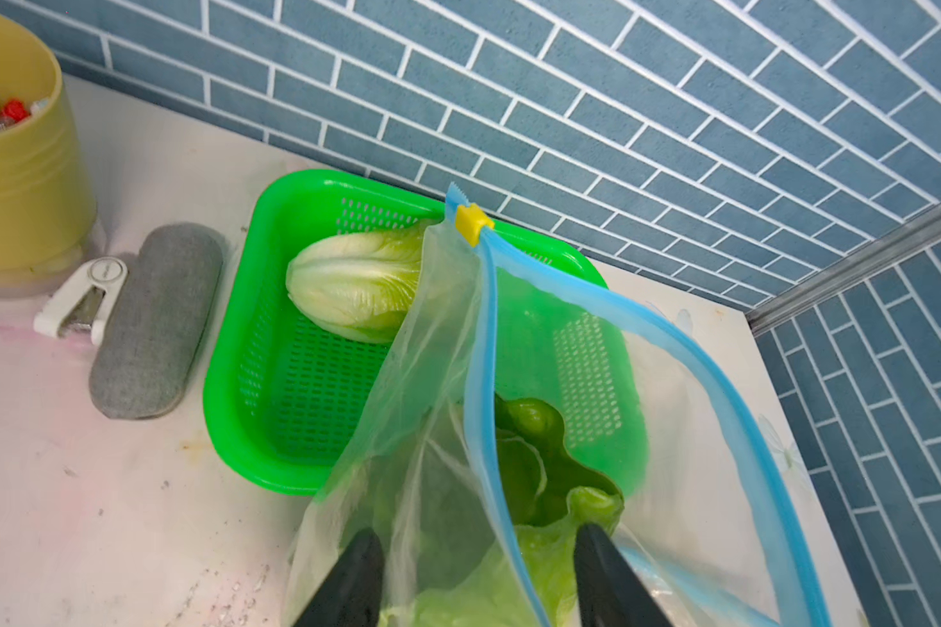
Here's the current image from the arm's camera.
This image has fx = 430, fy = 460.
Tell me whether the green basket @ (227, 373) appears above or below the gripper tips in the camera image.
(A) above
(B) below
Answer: (A)
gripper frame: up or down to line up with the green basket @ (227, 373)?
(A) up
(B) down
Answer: (B)
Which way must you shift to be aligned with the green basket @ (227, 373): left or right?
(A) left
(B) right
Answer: (A)
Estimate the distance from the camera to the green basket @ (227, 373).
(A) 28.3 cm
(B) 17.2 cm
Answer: (A)
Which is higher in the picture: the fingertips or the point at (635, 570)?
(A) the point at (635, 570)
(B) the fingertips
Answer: (B)
